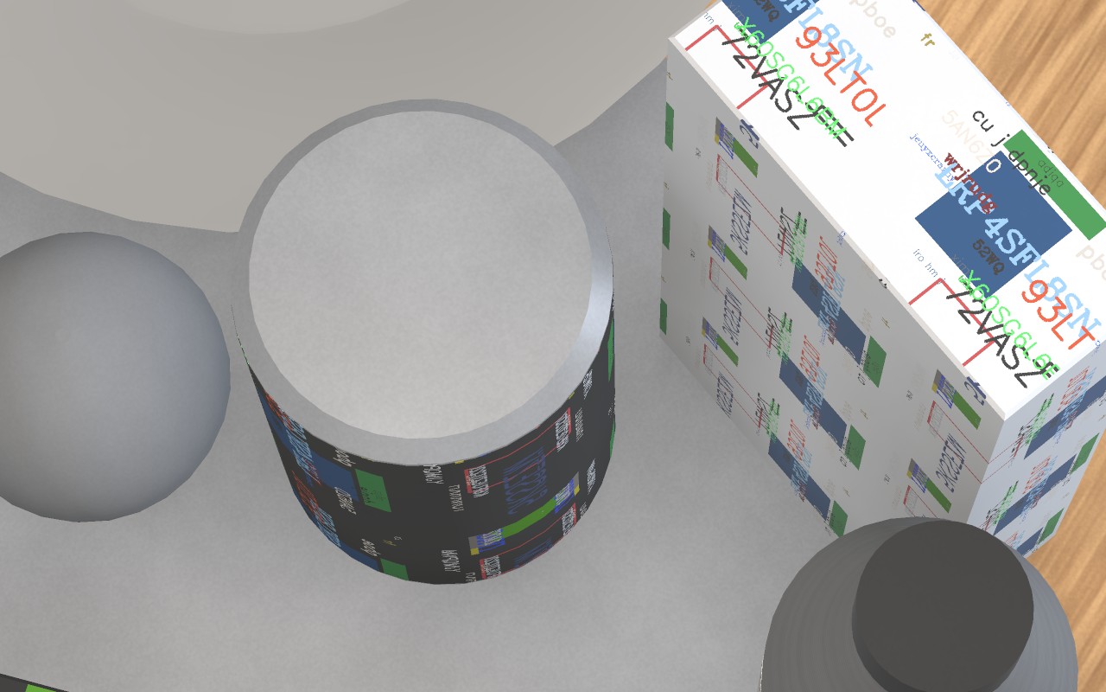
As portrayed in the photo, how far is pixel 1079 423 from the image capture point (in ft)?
2.227

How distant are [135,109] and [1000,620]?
0.918ft

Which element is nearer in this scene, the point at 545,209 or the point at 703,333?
the point at 545,209

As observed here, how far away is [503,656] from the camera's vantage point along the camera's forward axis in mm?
789

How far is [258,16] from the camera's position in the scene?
2.716 ft

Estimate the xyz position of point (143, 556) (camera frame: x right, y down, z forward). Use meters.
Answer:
(-0.089, 0.046, 0.796)

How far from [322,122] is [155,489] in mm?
99

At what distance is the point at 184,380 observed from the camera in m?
0.756

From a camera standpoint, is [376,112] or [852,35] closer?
[852,35]

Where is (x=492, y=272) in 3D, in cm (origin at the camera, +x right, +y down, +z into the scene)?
(-1.2, -1.4, 69.8)

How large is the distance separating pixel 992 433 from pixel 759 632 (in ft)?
0.565

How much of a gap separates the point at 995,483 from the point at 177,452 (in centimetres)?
18.5

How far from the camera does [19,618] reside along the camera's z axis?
0.793 metres

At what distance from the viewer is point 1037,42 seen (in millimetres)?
828

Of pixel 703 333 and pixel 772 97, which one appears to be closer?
pixel 772 97

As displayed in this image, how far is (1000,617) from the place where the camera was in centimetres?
61.4

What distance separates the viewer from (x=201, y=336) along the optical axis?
762 mm
